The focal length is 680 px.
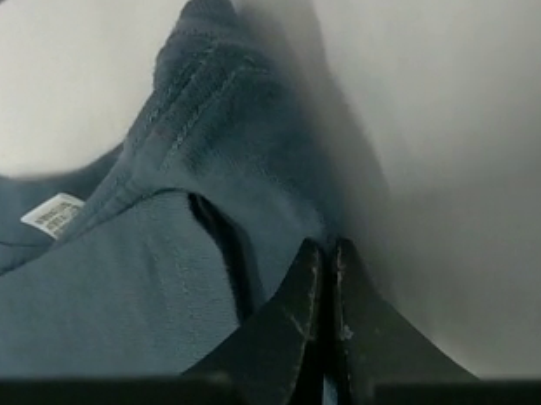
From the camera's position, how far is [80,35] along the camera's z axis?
21.2cm

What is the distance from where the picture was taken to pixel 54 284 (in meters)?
0.205

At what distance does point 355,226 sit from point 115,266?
69mm

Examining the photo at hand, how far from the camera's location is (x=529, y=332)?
5.22 inches

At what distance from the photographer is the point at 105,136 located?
0.208 meters

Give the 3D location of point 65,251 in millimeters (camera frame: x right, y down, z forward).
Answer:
(-58, 14, 200)

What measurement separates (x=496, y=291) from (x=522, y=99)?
0.128ft

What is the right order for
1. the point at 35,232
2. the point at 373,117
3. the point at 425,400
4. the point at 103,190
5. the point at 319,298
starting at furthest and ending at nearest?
the point at 35,232, the point at 103,190, the point at 373,117, the point at 319,298, the point at 425,400

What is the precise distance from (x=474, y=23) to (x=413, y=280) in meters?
0.056

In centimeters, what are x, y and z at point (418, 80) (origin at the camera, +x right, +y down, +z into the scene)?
(3.2, -2.6, 14.2)

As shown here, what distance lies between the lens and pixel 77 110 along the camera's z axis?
0.216 metres

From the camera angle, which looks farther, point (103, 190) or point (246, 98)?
point (103, 190)

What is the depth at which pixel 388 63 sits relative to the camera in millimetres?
146

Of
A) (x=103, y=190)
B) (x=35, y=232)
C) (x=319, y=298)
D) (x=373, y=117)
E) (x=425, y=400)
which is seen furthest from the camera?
(x=35, y=232)

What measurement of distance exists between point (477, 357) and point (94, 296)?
0.106 meters

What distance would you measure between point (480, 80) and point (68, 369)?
143mm

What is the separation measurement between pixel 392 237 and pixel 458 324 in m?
0.023

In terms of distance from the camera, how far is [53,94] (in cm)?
22.3

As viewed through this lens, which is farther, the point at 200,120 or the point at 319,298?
the point at 200,120

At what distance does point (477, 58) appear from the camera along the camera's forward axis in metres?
0.133

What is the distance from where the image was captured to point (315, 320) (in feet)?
0.333

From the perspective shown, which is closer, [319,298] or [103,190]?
[319,298]

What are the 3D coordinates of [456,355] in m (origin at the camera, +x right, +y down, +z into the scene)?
(0.040, 0.032, 0.143)
